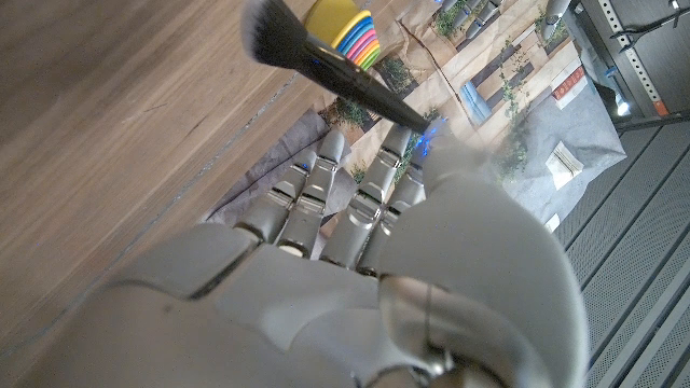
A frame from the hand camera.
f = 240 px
**Question:** What is the distance between the camera and the spot at column 336, row 26?
**Answer:** around 27.5 cm

**Question:** How far does the camera sit from the surface at column 210, row 216?
**Answer:** around 63.7 cm

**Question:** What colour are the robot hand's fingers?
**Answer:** The fingers are a silvery grey.

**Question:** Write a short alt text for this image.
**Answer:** Robotic hand gripping a makeup brush beside a wooden surface.

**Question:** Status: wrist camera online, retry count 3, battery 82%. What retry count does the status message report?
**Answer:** 3 retries

**Question:** How far back from the lens is the surface at column 306, row 94?
**Answer:** around 53.8 cm

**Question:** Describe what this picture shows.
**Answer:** A grey robotic hand holds a black makeup brush near a wooden surface, with a rainbow-striped object, a patterned printed sheet and a dark slatted surface in the background.

